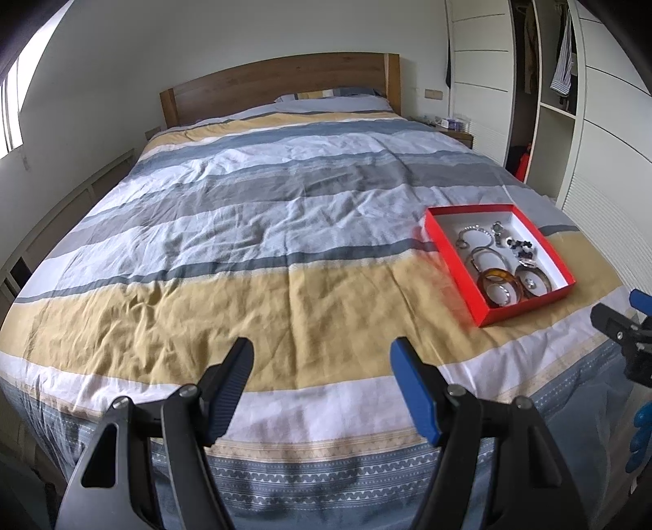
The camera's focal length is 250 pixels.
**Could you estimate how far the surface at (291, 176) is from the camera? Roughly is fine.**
From where the picture was taken, the surface at (291, 176) is about 591 mm away.

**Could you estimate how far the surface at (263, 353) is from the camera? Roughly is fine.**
From where the picture was taken, the surface at (263, 353) is about 254 mm away.

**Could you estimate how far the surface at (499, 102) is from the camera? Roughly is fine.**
From where the picture was taken, the surface at (499, 102) is about 1008 mm away.

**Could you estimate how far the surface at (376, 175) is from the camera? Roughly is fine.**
From where the picture was taken, the surface at (376, 175) is about 553 mm away.

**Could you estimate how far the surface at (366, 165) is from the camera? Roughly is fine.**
From where the picture was taken, the surface at (366, 165) is about 601 mm away.

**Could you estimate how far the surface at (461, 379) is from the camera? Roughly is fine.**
From where the picture was taken, the surface at (461, 379) is about 207 mm away.

